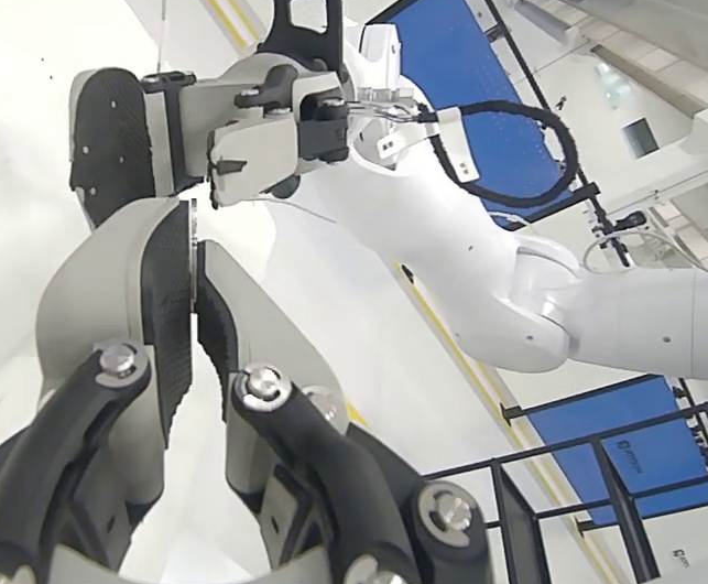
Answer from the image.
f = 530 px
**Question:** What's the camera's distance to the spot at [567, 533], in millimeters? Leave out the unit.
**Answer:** 4750

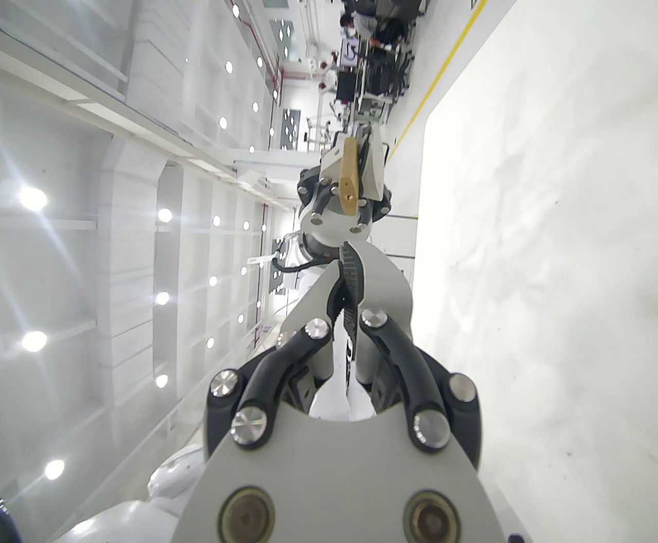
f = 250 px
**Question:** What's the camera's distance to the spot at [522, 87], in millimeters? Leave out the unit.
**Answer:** 272

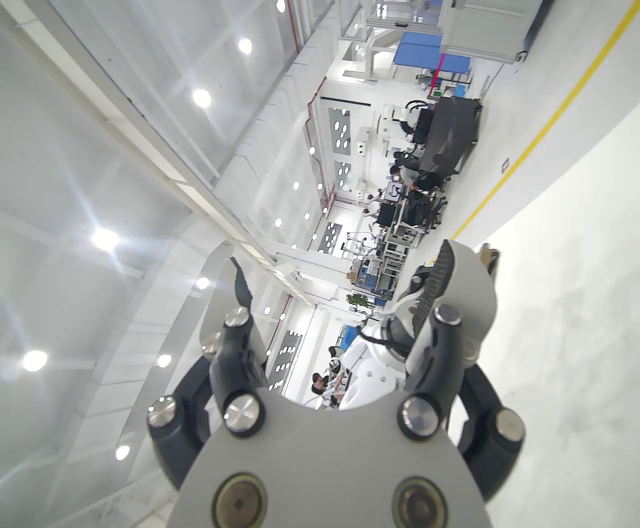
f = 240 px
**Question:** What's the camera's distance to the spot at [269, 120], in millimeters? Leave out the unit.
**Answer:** 4819

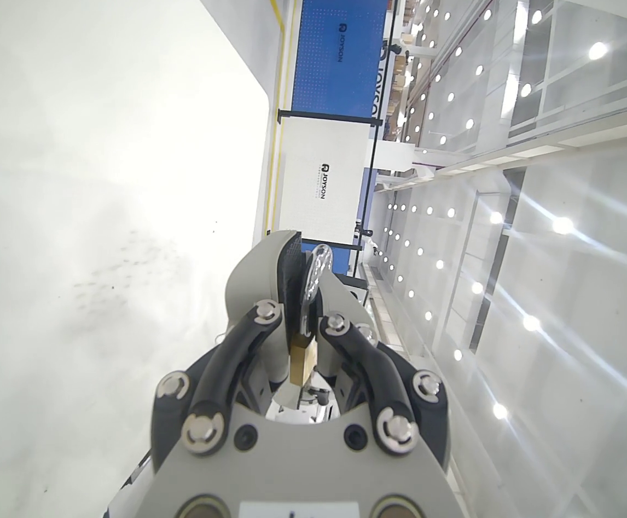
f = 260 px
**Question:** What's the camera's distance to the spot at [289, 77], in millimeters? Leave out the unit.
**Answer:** 2755

